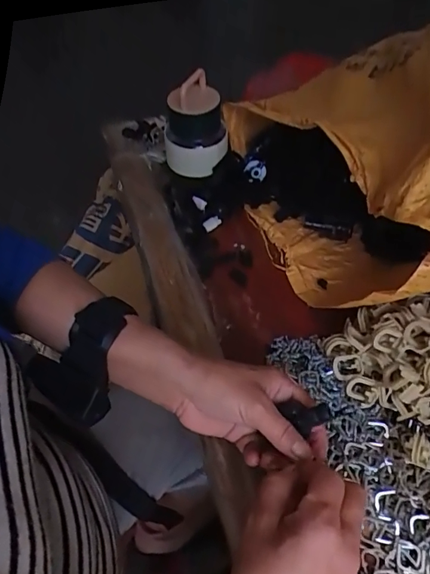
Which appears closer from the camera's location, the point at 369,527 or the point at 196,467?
the point at 369,527

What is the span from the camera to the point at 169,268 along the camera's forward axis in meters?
0.478

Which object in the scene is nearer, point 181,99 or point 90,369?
point 90,369

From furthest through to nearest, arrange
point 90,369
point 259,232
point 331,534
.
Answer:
point 259,232, point 90,369, point 331,534

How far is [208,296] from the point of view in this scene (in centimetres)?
47.0

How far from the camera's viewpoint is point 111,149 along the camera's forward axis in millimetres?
640

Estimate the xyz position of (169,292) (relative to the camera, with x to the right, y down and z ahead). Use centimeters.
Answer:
(-4.8, 0.6, 46.8)

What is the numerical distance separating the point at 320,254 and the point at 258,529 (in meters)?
0.317

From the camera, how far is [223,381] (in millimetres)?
313

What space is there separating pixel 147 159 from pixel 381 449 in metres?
0.447

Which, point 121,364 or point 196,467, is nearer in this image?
point 121,364

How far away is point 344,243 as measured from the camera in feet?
1.695

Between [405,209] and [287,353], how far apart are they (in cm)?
17.3

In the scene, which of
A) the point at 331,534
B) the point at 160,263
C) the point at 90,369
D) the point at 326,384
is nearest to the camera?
the point at 331,534

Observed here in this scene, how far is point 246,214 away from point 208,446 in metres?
0.293

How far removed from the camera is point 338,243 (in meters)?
0.516

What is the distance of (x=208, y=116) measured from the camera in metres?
0.534

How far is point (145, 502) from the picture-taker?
1.644 ft

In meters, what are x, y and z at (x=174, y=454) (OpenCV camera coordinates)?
(-0.047, 0.196, 0.519)

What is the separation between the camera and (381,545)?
1.077 feet

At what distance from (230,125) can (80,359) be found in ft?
1.228

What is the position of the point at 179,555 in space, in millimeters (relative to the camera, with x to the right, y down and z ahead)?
(-66, 499, 826)

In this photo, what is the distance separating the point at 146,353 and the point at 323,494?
0.150 meters
